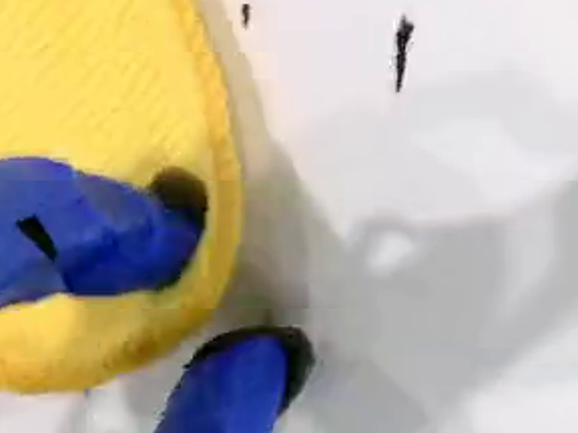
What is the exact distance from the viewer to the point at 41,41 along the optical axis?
0.163m

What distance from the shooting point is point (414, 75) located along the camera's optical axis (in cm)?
13.6

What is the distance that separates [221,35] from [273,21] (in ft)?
0.033

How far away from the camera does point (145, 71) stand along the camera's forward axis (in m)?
0.155

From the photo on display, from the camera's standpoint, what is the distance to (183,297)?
0.158 m

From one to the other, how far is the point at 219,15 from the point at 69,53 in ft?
0.098

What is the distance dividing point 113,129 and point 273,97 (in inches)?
1.19

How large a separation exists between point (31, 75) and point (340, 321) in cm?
6.9

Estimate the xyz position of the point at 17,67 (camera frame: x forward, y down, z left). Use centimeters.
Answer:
(16.4, -2.6, 4.8)

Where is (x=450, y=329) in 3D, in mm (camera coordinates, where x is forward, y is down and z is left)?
(147, 19, -26)

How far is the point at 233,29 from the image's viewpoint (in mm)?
148

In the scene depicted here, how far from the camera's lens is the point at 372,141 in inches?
5.62

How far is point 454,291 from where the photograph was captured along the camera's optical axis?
14.5cm

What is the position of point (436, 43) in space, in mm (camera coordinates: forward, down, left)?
(133, -26, -22)

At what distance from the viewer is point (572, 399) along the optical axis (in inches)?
5.55

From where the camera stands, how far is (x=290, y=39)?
0.144m
